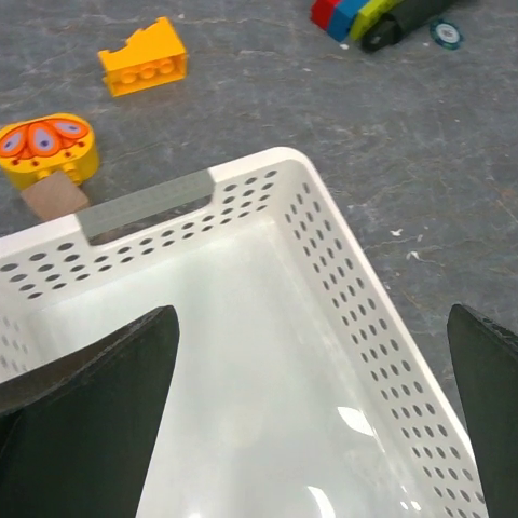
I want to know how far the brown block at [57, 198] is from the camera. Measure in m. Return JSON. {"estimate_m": 0.306}
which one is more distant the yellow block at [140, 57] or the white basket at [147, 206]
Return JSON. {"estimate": "yellow block"}
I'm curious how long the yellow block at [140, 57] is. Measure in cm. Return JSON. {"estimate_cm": 6.4}
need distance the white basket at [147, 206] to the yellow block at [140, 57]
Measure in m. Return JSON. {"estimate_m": 0.160}
